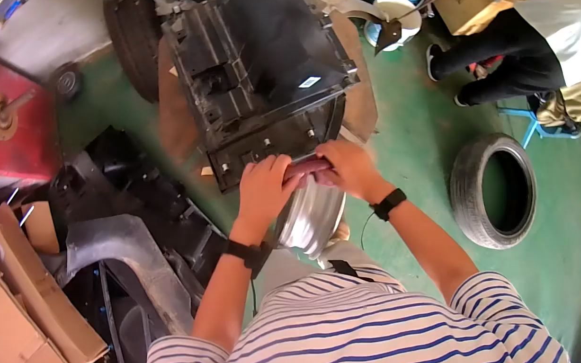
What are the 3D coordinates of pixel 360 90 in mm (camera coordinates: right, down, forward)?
(187, -246, 738)

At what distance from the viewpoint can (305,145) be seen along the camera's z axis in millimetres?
645

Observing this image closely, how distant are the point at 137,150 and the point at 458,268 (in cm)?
134.6

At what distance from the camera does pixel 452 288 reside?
35.7 cm

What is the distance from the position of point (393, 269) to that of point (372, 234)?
0.222 metres

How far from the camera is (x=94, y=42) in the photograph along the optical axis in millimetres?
1236

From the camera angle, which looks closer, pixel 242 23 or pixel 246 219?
pixel 246 219

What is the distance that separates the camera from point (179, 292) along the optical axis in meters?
0.980

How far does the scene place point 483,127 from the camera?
1491mm

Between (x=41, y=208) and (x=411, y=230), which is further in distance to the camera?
(x=41, y=208)

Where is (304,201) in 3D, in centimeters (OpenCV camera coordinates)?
(4.7, 6.8, 98.7)

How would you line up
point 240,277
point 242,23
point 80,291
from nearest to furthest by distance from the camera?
point 240,277
point 242,23
point 80,291

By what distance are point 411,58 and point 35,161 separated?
2.112 meters

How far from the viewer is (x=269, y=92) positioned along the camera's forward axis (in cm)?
56.0

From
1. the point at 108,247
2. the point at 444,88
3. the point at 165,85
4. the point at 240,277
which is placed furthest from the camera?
the point at 444,88

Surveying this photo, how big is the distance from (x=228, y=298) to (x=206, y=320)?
47 mm

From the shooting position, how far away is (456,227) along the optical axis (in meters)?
1.362

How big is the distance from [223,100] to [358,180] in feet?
1.016

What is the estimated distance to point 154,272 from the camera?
3.201 ft

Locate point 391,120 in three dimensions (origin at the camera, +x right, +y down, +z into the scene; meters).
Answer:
(0.556, -0.348, 1.523)

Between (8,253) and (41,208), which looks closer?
(8,253)

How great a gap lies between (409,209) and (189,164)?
111.2 cm

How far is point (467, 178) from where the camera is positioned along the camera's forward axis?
1.320 m
